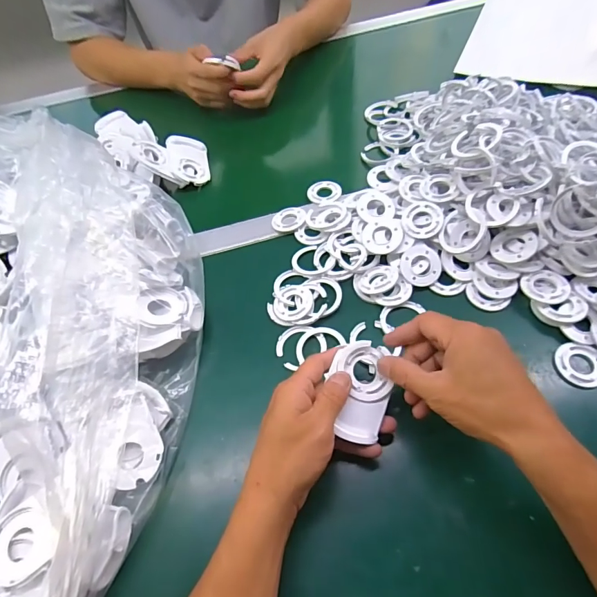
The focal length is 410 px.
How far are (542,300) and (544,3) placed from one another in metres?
0.724

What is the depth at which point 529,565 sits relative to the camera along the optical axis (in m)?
0.299

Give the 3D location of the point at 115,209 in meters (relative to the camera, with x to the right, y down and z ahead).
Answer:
(-0.180, -0.088, 0.401)

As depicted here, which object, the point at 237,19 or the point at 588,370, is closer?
the point at 588,370

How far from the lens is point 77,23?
0.693 meters

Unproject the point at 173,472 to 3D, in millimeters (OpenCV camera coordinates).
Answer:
(-115, 160, 375)

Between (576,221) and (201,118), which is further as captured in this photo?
(201,118)

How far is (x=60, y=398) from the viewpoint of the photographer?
1.219 ft

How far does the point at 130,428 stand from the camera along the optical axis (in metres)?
0.365

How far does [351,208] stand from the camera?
1.619ft

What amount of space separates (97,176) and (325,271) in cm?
25.5

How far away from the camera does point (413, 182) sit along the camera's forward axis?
1.562ft

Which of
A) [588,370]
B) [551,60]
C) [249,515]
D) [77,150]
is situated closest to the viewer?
[249,515]

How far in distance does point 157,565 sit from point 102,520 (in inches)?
2.91

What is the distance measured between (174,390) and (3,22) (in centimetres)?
192.2

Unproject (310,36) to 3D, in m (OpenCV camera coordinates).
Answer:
(0.021, -0.455, 0.712)

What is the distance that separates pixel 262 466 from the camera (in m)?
0.299

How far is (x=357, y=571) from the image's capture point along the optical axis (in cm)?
32.0

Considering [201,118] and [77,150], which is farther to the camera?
[201,118]

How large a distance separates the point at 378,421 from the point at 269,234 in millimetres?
268

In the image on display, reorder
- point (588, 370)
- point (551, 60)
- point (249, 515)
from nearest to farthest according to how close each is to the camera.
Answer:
point (249, 515) → point (588, 370) → point (551, 60)

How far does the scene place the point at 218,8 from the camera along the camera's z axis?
2.532ft

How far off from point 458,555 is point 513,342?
204 millimetres
